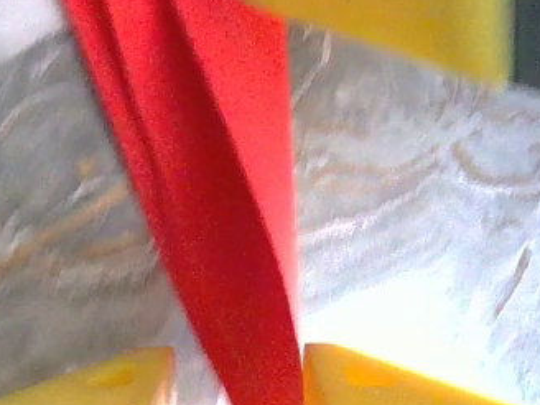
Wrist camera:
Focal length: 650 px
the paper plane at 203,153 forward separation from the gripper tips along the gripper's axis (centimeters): 2
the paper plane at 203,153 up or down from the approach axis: up
